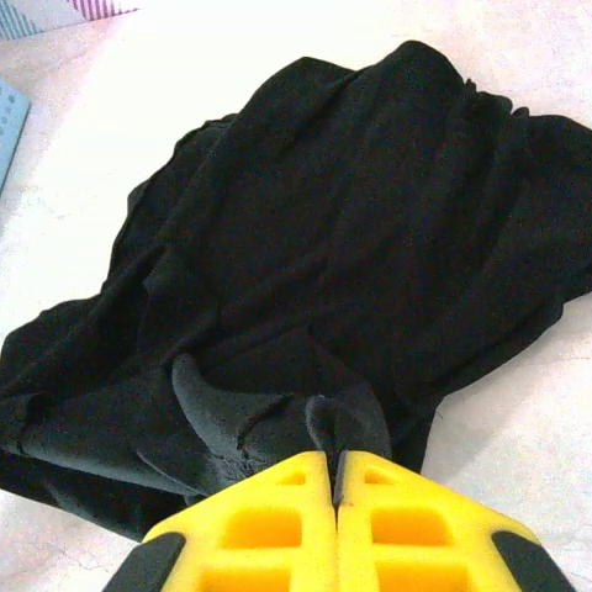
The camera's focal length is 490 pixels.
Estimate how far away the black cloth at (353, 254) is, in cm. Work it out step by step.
True size ~ 38.7 cm
Endpoints: (73, 511), (512, 109)
Apparent size = sqrt((512 - 73)**2 + (511 - 109)**2) = 595 px
Distance = focal length * true size / apparent size = 490 * 38.7 / 595 = 31.9 cm
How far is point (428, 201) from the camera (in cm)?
29.5
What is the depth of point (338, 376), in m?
0.29
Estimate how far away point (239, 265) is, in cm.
34.1
